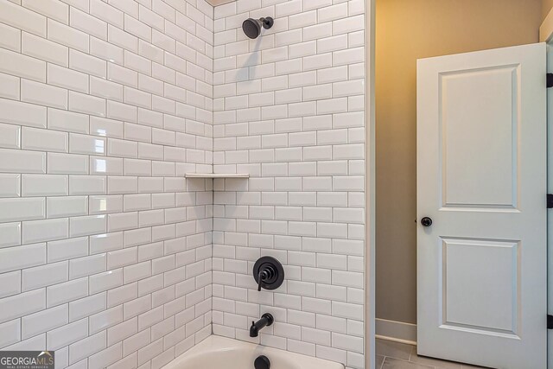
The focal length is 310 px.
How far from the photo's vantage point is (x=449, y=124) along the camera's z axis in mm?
2314

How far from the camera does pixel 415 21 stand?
2.54 m

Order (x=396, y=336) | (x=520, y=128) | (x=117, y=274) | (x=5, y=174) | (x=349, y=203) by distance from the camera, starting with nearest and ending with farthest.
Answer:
1. (x=5, y=174)
2. (x=117, y=274)
3. (x=349, y=203)
4. (x=520, y=128)
5. (x=396, y=336)

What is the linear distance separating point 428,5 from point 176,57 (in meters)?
2.13

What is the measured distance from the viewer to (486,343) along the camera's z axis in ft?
7.30

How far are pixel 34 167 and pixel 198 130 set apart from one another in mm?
807

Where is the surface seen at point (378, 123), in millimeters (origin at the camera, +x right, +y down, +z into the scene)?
(876, -525, 2678)

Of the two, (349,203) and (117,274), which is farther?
(349,203)

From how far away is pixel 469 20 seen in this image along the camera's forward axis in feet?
7.85

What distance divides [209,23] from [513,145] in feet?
7.04

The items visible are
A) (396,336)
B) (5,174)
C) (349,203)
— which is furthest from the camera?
(396,336)

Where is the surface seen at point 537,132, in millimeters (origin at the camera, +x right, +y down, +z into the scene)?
(1744, -346, 2090)

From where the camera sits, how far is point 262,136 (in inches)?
64.4

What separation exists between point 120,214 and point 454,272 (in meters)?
2.26

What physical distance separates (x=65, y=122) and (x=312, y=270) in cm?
118

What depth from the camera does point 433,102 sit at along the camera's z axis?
2.35m

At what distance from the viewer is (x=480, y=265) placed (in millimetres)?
2236

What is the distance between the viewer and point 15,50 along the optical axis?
908 mm

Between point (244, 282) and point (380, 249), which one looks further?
point (380, 249)

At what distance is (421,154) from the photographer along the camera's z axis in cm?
239

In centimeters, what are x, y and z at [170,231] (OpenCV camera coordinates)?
(-50, 22, 147)

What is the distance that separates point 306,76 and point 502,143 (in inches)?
62.5
